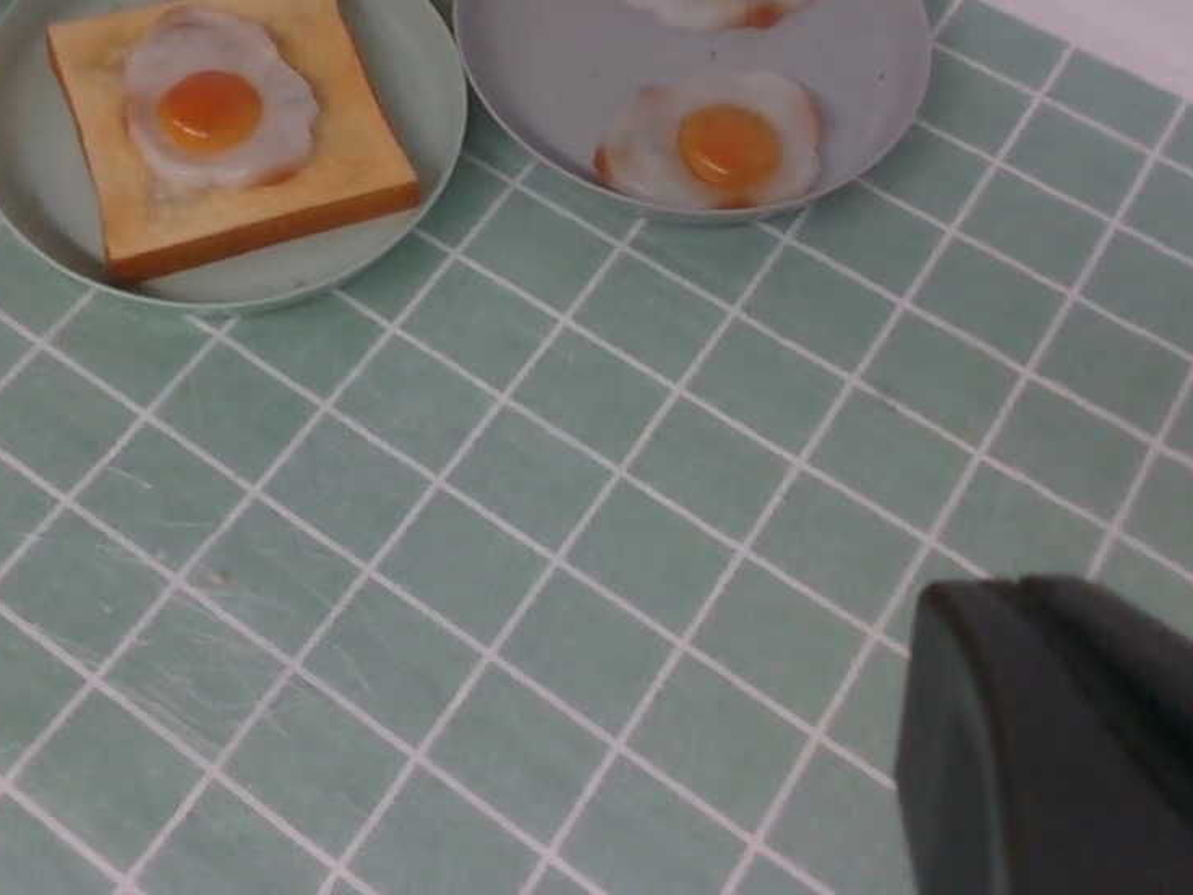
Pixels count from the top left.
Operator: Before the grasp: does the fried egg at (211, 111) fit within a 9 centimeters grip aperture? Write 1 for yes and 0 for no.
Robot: 1
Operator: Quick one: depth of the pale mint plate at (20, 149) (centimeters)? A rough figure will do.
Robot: ~57 centimeters
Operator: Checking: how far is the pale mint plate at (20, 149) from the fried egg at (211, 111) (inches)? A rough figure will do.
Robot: ~3 inches
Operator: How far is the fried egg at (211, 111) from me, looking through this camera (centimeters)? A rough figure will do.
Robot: ~55 centimeters
